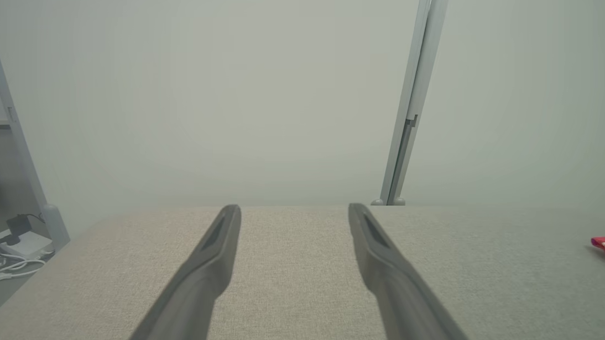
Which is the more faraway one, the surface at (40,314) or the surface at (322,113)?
surface at (322,113)
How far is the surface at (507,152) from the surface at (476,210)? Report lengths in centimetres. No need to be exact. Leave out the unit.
44
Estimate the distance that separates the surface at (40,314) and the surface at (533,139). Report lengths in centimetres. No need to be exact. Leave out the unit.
119
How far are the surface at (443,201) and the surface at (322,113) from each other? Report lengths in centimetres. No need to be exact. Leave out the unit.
51
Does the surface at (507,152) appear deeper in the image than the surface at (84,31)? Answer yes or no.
Yes.
